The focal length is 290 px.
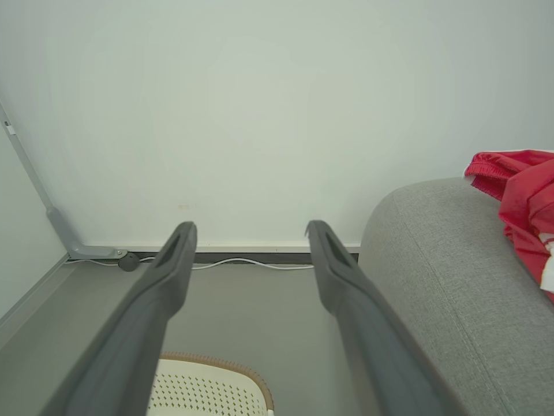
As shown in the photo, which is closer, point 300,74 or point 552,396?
point 552,396

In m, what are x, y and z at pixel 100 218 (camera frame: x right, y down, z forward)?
(-0.548, 0.032, 0.827)

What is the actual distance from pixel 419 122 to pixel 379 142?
0.083 metres

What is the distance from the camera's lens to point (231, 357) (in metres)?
0.575

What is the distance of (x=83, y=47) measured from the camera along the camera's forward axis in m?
0.575

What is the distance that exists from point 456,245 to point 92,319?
813 millimetres

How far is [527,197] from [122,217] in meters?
0.882

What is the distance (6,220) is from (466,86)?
112.1 centimetres

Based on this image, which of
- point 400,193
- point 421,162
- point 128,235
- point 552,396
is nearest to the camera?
point 552,396

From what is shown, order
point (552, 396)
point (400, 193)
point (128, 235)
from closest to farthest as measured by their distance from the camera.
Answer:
point (552, 396), point (400, 193), point (128, 235)

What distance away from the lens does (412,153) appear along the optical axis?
0.648 metres

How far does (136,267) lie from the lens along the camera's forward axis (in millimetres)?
871

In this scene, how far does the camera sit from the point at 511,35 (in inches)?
20.39

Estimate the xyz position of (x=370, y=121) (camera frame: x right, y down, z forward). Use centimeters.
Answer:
(19.2, -18.0, 61.2)

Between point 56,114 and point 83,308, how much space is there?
531mm

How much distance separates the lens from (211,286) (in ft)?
2.536

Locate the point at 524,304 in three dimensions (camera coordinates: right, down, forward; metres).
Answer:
(0.227, 0.088, 0.281)

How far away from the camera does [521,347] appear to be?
0.832 ft

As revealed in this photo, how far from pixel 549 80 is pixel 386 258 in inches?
18.32

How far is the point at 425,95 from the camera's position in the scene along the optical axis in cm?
58.4

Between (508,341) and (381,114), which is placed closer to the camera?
(508,341)

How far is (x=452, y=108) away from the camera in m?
0.595
